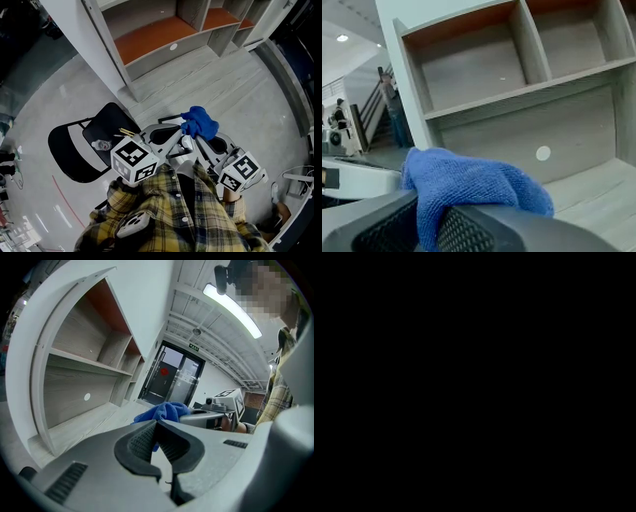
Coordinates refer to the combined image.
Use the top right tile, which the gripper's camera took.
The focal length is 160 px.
| greater camera distance (pixel (504, 152), the cloth seen at (472, 183)) | pixel (504, 152) |
| Euclidean distance the cloth seen at (472, 183) to pixel (386, 21) | 23.3 in |
| greater camera distance (pixel (510, 12), pixel (390, 204)) | pixel (510, 12) |
